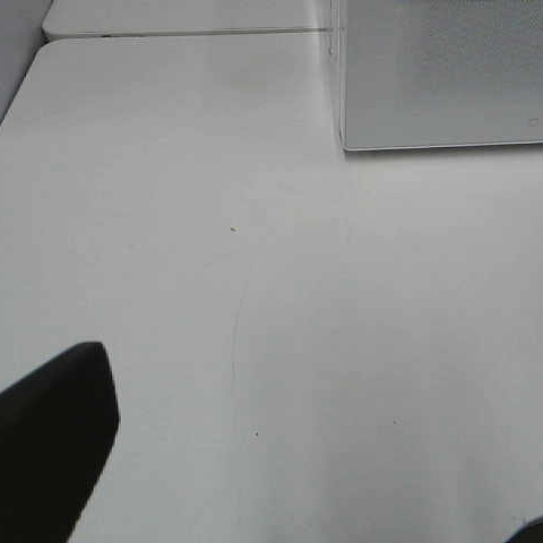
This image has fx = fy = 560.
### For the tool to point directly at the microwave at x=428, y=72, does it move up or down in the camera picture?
up

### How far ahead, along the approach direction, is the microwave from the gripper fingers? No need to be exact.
393 millimetres

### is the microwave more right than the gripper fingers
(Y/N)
Y

